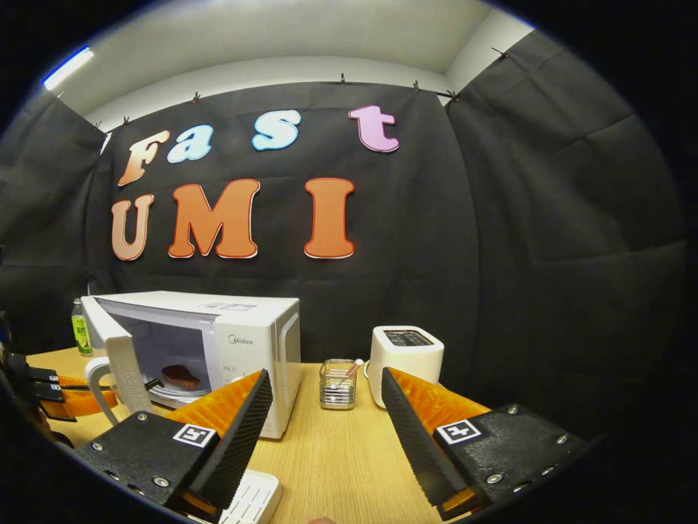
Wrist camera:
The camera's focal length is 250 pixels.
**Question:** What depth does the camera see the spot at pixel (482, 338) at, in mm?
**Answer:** 705 millimetres.

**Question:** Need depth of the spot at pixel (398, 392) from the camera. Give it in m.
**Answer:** 0.116 metres.

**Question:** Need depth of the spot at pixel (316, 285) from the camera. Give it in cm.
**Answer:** 73.0 centimetres.

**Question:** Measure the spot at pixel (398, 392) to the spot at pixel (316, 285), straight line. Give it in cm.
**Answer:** 62.7 centimetres.

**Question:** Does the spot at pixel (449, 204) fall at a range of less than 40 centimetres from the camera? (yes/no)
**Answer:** No.

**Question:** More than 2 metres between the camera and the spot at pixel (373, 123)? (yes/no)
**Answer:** No.

